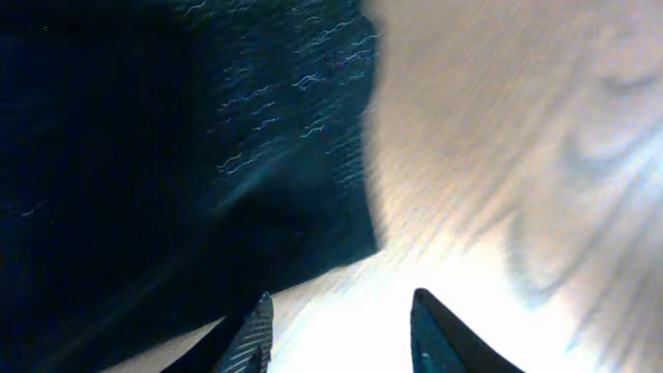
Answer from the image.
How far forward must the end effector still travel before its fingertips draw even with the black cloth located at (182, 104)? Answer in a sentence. It's 14.6 centimeters.
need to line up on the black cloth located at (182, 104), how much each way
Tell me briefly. Just 9.7 centimeters left and 2.5 centimeters up.
